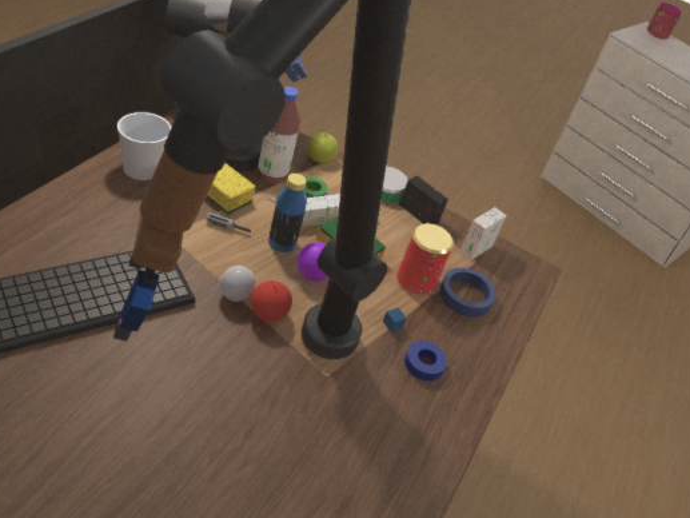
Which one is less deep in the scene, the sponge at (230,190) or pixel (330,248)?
pixel (330,248)
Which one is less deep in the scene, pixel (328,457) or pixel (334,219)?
pixel (328,457)
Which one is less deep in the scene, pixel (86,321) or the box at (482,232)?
pixel (86,321)
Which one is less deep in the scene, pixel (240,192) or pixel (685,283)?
pixel (240,192)
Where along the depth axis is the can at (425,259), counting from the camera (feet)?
approximately 4.2 feet
